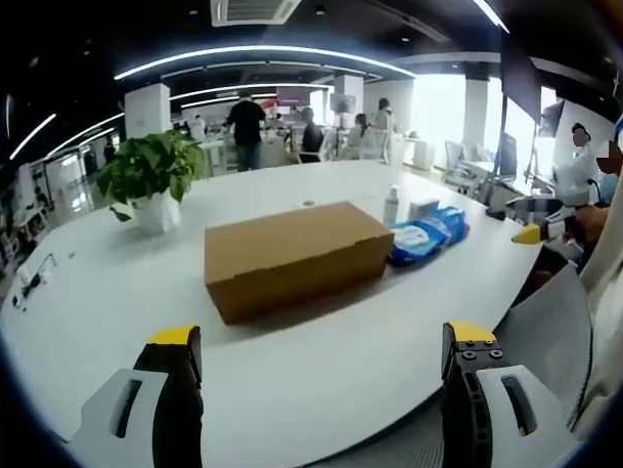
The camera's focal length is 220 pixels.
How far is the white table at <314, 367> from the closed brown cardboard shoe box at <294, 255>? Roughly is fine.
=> 15 centimeters
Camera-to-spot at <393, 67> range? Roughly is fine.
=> 389 centimeters
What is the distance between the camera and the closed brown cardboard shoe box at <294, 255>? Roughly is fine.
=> 29 centimeters
